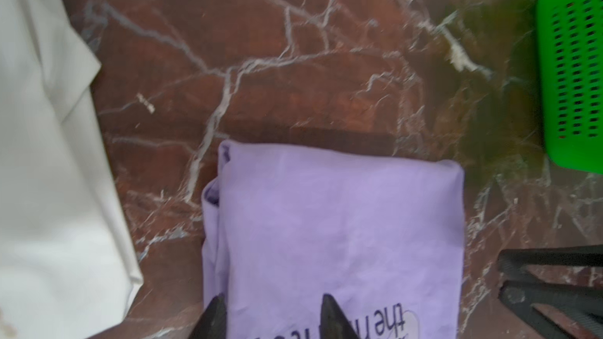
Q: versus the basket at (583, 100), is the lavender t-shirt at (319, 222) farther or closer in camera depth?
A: closer
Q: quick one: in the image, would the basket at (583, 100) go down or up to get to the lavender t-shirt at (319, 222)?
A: down
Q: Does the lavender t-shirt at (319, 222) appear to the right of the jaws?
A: Yes
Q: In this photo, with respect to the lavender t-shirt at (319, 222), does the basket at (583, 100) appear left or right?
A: right
